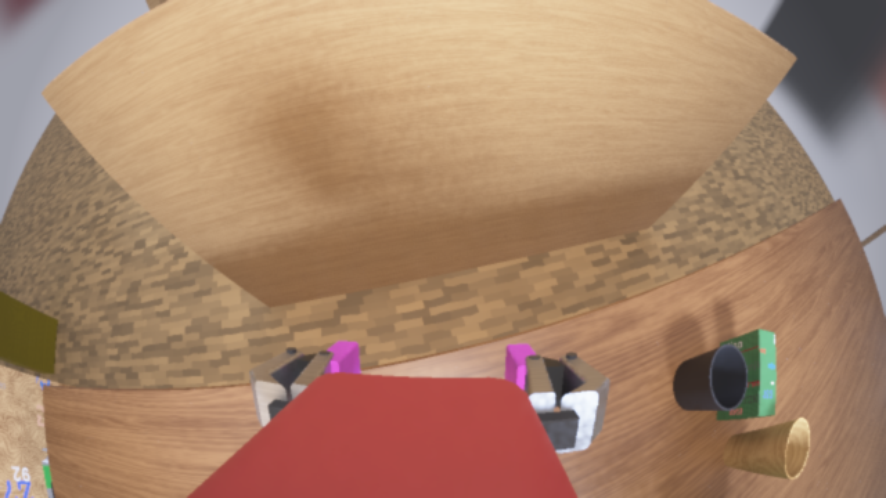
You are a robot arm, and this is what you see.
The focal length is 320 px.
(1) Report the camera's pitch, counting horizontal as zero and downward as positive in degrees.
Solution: 64 deg.
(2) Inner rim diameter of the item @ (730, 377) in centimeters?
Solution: 4.6 centimeters.
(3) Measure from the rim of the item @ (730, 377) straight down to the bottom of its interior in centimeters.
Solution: 4.1 centimeters.
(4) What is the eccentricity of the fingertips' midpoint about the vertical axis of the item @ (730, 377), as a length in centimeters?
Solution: 21.0 centimeters.
